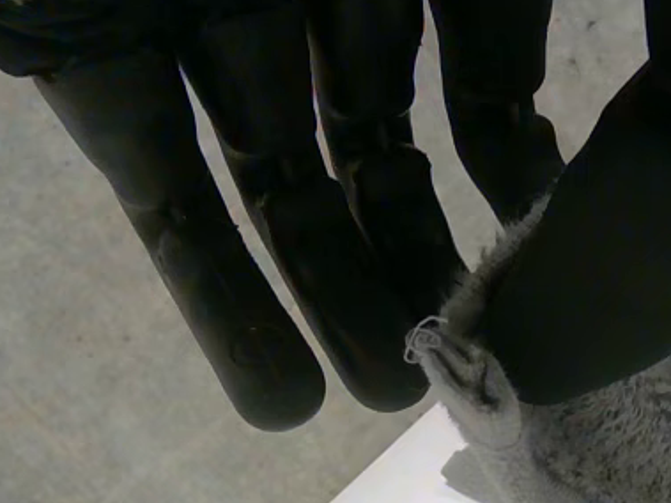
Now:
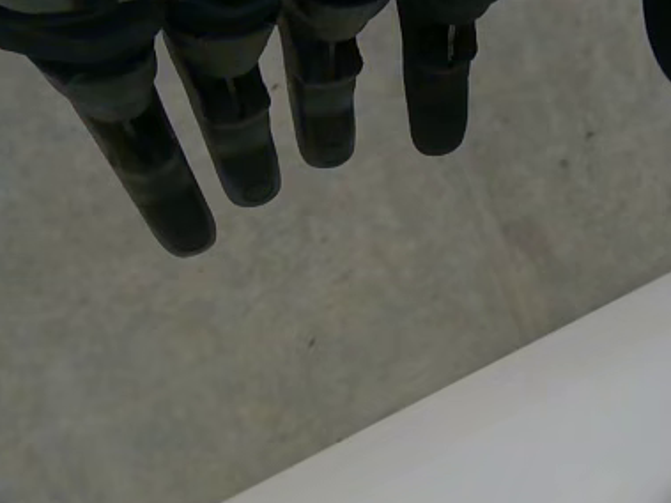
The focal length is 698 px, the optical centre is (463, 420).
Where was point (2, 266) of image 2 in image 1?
[36, 324]
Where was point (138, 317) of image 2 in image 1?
[185, 341]
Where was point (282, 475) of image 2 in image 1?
[373, 466]
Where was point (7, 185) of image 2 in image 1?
[18, 238]
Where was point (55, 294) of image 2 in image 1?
[96, 339]
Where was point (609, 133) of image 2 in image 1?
[612, 17]
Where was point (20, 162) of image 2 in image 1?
[24, 211]
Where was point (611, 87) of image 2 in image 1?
out of view
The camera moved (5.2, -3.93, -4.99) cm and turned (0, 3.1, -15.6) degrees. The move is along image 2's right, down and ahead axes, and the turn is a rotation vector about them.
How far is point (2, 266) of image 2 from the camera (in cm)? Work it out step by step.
Match in image 1: (36, 324)
Lens distortion: small
Without the rotation = (36, 324) rotated by (0, -3.1, 15.6) degrees = (26, 200)
Shift in y = 200 - 266 = -66 px
Pixels from centre = 200 - 420 = -220 px
Depth = (focal length * move down - pixels from centre * move ahead) / shift = (698 * (-3.93) - (-220) * (-4.99)) / (-66) = (-2743.14 - 1097.8) / (-66) = -3840.94 / (-66) = 58.2 cm
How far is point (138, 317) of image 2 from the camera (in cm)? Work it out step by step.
Match in image 1: (185, 341)
Lens distortion: small
Without the rotation = (185, 341) rotated by (0, -3.1, 15.6) degrees = (173, 261)
Shift in y = 261 - 317 = -56 px
Pixels from centre = 261 - 420 = -159 px
Depth = (focal length * move down - pixels from centre * move ahead) / shift = (698 * (-3.93) - (-159) * (-4.99)) / (-56) = (-2743.14 - 793.41) / (-56) = -3536.55 / (-56) = 63.2 cm
